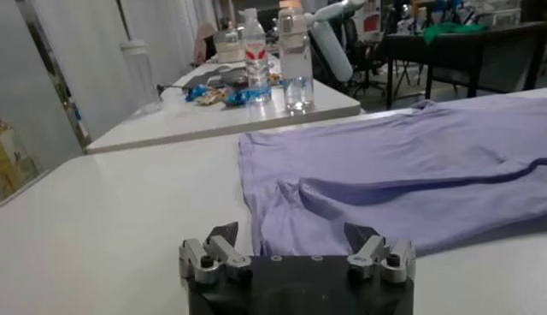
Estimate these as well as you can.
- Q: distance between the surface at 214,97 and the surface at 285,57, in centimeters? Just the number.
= 29.4
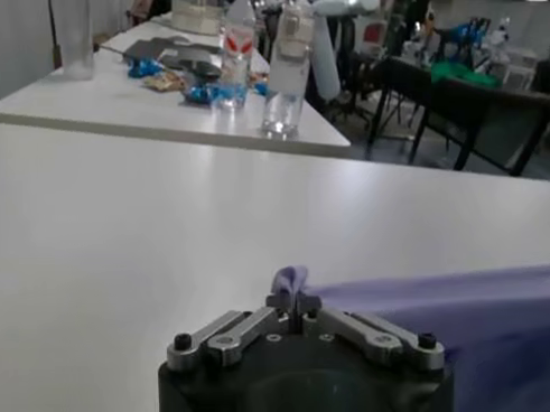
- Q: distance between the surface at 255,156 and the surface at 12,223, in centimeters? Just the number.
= 32.3
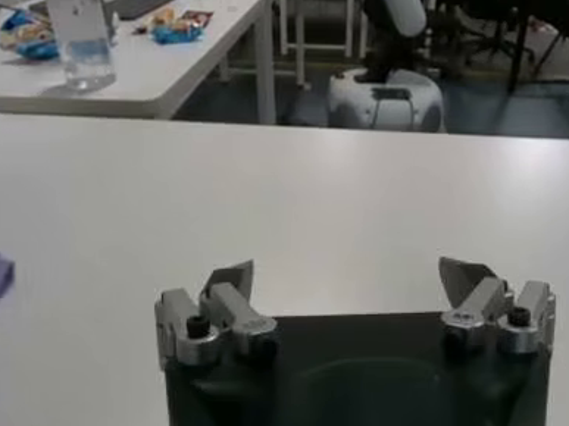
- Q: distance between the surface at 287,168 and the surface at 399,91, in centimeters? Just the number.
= 186.3
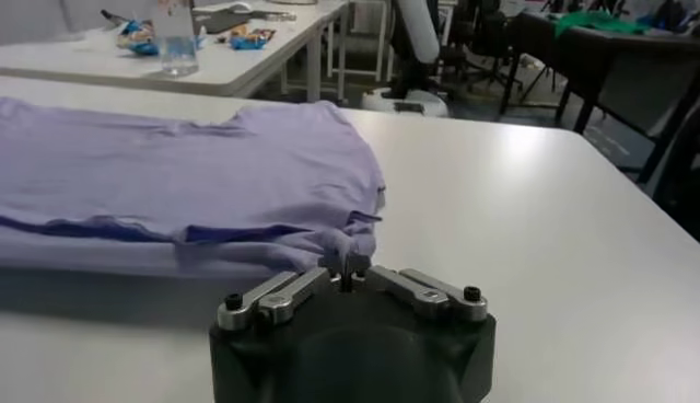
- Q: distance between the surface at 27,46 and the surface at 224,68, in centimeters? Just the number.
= 50.4
